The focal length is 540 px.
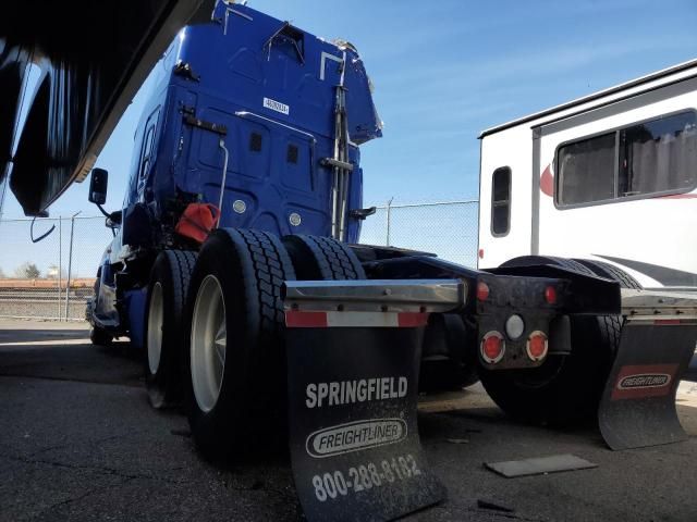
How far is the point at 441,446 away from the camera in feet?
9.80

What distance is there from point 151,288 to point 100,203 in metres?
2.62

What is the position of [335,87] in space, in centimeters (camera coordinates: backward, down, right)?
(-589, -189, -14)

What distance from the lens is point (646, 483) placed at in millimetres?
2398

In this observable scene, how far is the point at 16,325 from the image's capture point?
1360 centimetres

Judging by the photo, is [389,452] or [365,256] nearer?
[389,452]

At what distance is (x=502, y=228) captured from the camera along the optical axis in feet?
22.9

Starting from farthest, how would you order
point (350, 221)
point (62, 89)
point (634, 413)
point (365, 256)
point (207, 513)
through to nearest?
point (350, 221), point (62, 89), point (365, 256), point (634, 413), point (207, 513)

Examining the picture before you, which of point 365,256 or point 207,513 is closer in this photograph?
point 207,513

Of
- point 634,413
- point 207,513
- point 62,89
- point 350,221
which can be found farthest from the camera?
point 350,221

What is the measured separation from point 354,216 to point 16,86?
138 inches

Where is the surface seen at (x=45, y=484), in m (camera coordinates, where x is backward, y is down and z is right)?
(-2.24, 0.93, -1.26)

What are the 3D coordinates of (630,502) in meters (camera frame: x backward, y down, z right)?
(-2.17, 0.97, 1.13)

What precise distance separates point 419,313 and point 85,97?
3.55m

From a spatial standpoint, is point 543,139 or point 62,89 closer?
point 62,89

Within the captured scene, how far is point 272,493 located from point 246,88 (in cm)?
413

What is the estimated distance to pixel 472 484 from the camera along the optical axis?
236cm

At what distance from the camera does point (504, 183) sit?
22.9ft

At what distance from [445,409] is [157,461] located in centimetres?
221

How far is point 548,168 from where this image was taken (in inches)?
254

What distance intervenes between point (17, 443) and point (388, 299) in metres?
2.23

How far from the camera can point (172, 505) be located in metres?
2.05

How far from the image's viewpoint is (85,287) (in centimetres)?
1628
